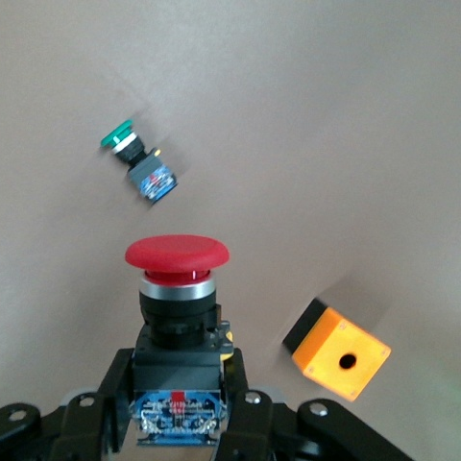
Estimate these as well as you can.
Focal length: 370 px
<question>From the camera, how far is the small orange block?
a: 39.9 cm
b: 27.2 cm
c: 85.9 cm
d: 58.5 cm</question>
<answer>a</answer>
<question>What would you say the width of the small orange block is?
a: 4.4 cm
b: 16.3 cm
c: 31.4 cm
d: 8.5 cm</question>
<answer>d</answer>
